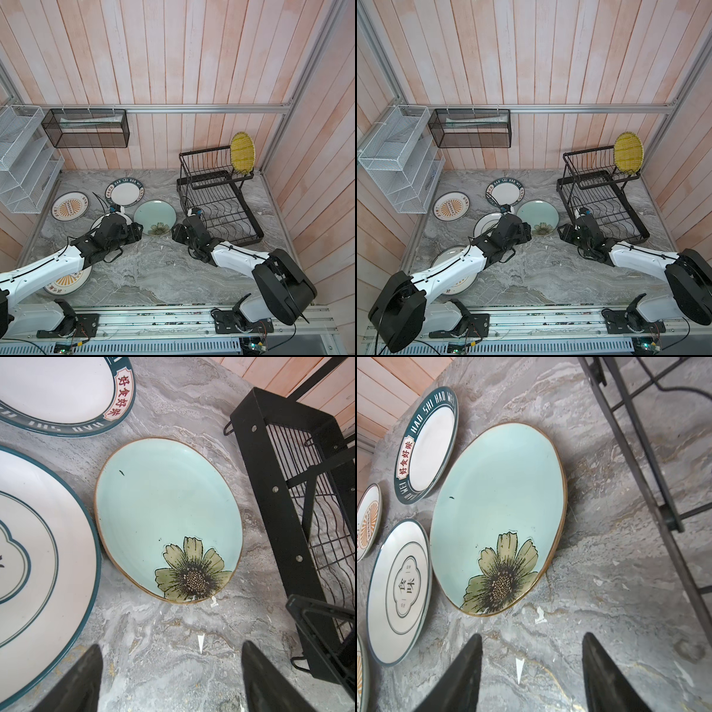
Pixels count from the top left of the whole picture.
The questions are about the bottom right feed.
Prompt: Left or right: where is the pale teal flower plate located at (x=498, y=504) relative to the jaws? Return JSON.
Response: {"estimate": "left"}

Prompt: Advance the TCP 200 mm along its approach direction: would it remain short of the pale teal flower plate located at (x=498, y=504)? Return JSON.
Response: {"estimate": false}

